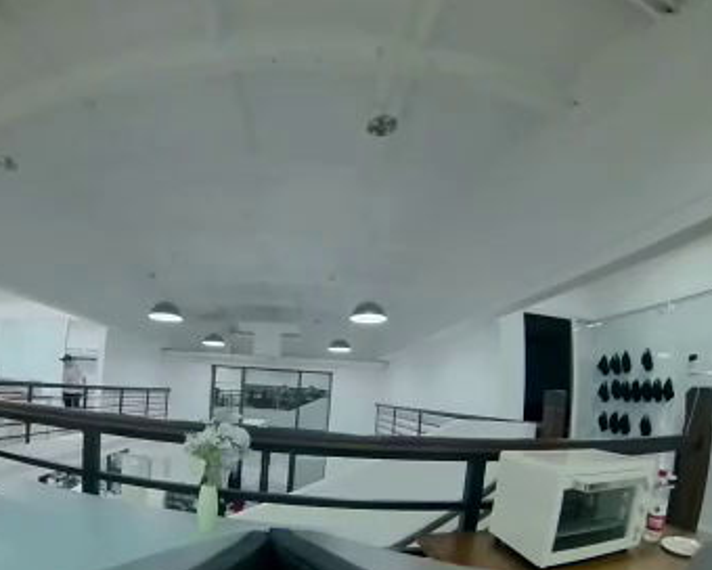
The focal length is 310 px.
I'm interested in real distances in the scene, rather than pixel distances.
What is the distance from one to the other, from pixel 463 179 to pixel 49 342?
6.97m

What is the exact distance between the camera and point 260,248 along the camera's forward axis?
4335 mm

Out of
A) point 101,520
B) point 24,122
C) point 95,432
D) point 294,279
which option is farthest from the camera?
point 294,279

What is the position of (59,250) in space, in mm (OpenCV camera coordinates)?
(-3650, -694, 2981)

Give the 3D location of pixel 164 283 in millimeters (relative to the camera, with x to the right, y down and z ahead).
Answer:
(-3224, -152, 4820)

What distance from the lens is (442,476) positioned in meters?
2.12

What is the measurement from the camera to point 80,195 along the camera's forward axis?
283.6cm

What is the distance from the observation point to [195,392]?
6.12 metres

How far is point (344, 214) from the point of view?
3.90 metres

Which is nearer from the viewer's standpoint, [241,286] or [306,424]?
[241,286]

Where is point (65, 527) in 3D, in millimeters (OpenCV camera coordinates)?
(-690, 574, 403)

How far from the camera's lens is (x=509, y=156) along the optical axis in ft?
10.26

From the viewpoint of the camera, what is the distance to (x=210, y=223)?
376.1cm

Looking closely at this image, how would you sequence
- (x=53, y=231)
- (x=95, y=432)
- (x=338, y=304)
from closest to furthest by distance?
(x=95, y=432) < (x=53, y=231) < (x=338, y=304)

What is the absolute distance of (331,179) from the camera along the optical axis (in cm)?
341.5

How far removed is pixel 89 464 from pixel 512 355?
428.1cm

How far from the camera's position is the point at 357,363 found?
7.61 m

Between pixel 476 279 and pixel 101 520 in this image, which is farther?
pixel 476 279

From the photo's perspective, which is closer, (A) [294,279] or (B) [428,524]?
(B) [428,524]

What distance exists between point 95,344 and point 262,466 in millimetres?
4710

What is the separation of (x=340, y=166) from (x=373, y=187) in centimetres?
45.6

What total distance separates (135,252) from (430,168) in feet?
13.13

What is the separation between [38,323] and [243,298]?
4.16 m
